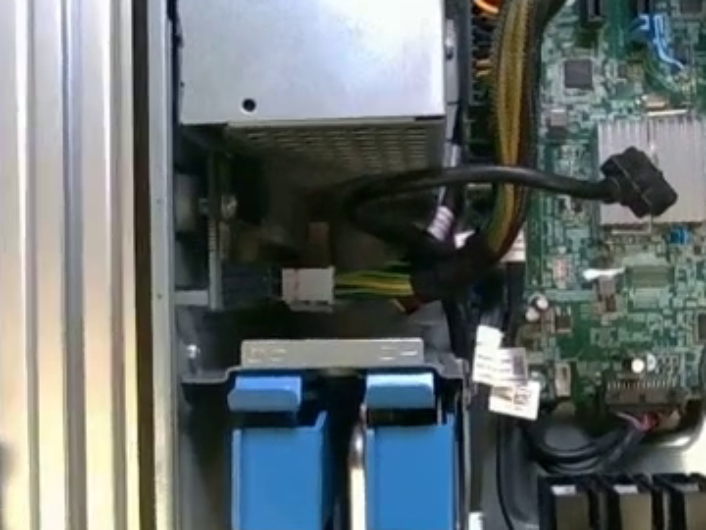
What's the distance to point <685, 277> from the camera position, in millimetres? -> 313 millimetres.
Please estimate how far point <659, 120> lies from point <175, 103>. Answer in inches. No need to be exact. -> 8 inches.
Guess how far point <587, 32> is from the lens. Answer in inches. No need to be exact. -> 13 inches.
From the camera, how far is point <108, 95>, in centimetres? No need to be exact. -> 37 centimetres.
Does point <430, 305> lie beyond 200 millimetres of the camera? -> Yes.
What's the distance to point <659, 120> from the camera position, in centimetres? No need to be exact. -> 31 centimetres.
